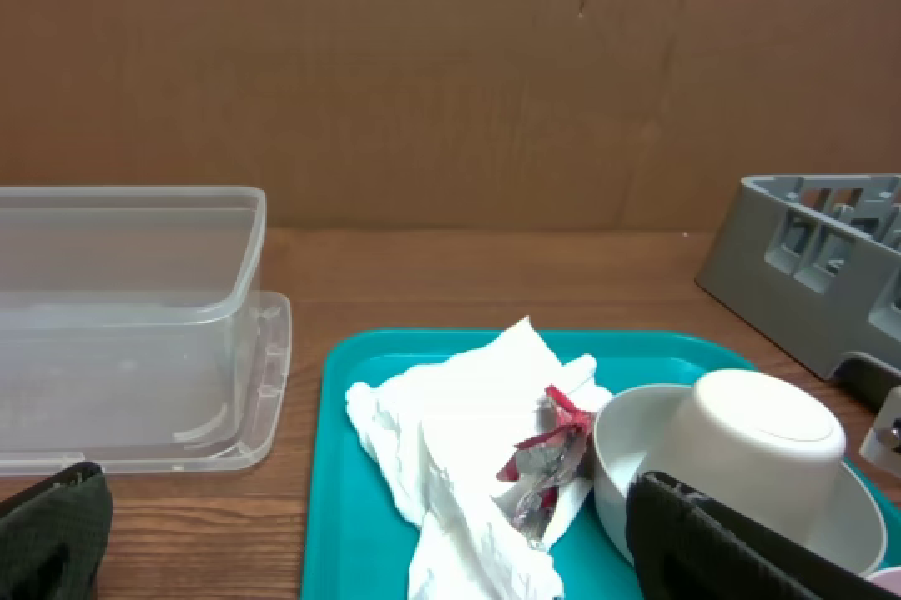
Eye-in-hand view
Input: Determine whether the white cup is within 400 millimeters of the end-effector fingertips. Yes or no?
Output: yes
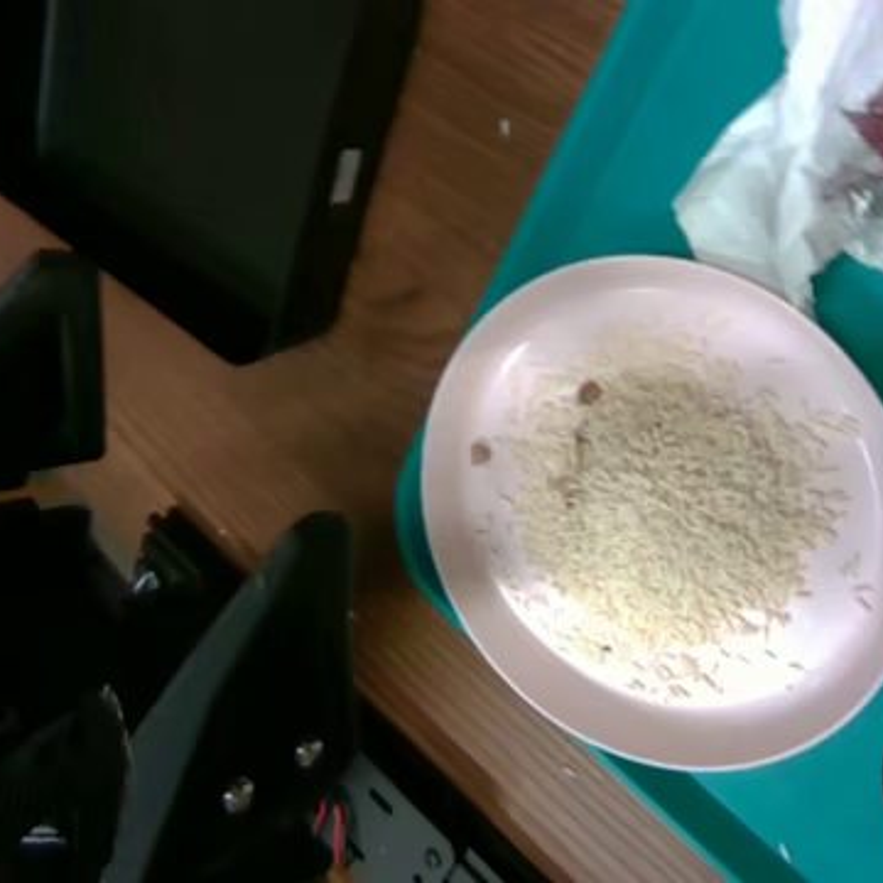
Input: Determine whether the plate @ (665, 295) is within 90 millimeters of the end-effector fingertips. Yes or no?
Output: no
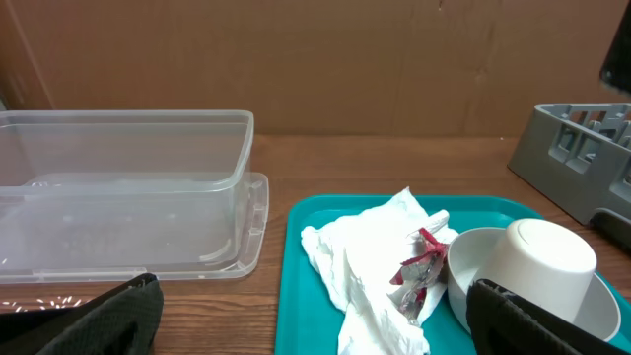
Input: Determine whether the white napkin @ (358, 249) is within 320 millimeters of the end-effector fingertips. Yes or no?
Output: yes
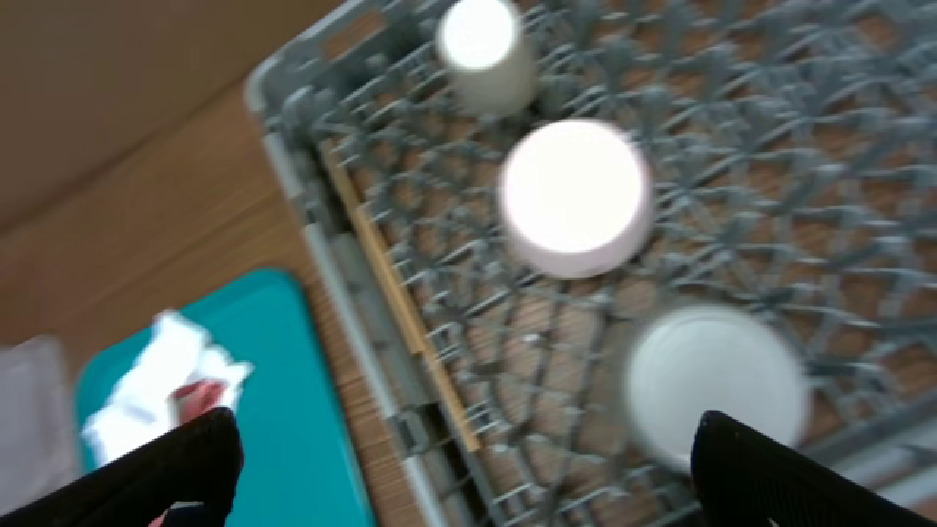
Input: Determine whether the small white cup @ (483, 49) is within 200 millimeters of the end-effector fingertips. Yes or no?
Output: no
